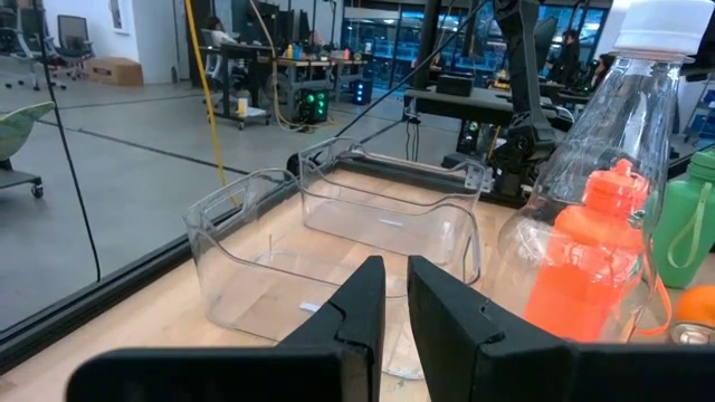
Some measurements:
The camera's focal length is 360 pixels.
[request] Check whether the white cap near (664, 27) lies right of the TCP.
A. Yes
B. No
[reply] A
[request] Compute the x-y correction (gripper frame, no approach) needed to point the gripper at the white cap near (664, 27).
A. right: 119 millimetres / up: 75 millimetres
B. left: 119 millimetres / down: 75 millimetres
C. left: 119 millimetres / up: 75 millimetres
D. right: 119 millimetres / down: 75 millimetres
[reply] A
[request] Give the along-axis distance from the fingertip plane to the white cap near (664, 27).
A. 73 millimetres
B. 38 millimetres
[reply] A
